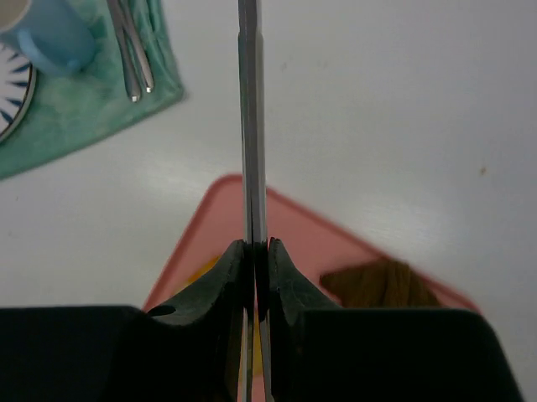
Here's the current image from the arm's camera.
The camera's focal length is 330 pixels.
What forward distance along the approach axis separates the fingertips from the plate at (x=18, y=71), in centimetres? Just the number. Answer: 29.9
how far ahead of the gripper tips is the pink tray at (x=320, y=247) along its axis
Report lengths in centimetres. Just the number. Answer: 10.1
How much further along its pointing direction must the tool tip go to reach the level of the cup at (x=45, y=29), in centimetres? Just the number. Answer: 25.9
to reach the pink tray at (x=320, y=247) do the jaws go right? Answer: Yes
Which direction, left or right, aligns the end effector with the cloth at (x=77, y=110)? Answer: left
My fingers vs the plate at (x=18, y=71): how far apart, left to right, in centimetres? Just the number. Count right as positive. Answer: -29.9
